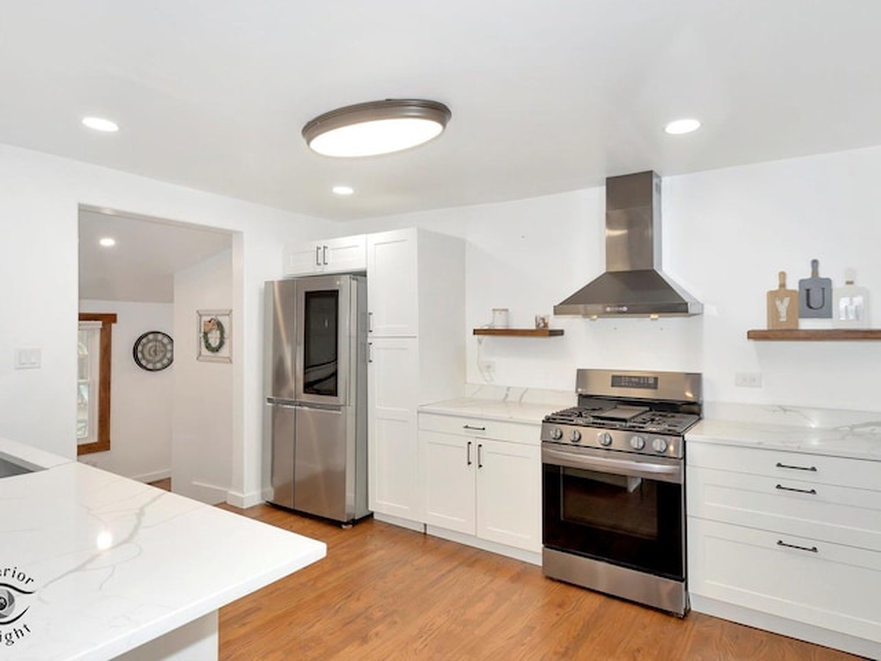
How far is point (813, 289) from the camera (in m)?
2.854
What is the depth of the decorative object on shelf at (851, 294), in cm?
275.8
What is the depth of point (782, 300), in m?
2.910
